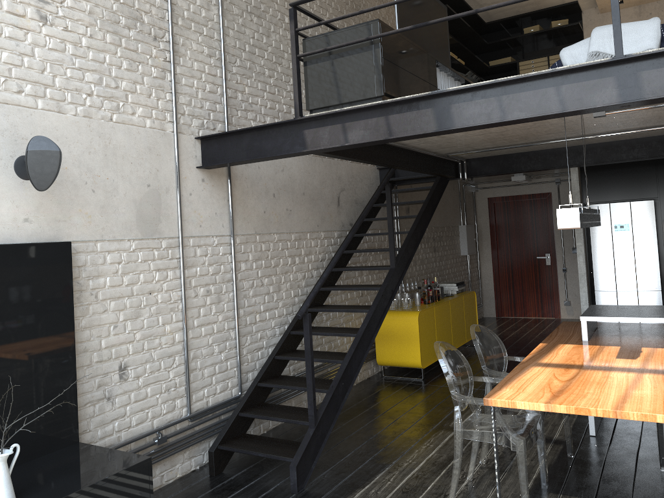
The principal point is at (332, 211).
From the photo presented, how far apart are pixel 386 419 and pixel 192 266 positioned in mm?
2250

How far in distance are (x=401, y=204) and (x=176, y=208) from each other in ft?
9.43

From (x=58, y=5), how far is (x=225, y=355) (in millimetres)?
2784

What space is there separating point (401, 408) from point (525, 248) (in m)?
5.83

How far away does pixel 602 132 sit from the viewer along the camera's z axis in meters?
5.32

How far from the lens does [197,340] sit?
14.3 ft

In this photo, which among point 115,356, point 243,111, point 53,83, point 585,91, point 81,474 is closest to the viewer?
point 81,474

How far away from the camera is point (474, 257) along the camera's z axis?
1052 centimetres

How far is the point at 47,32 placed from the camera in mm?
3469

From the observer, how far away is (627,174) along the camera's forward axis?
6897mm

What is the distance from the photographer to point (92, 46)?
374 cm

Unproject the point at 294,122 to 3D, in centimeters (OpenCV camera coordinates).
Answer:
(-27, -63, 408)

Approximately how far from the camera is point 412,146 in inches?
215

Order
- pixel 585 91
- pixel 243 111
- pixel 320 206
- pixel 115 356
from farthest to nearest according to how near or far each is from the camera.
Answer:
pixel 320 206 > pixel 243 111 > pixel 115 356 > pixel 585 91

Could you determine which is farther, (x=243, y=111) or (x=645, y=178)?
(x=645, y=178)

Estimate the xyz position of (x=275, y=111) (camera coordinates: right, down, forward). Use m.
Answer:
(-0.54, -0.95, 5.45)

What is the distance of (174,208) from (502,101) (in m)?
2.42

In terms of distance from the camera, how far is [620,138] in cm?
578

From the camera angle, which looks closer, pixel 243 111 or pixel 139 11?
pixel 139 11

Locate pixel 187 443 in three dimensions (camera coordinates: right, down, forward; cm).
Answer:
(-105, 170, 419)

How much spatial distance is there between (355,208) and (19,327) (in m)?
4.14

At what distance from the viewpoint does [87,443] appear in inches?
138

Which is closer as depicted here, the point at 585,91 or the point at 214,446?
the point at 585,91
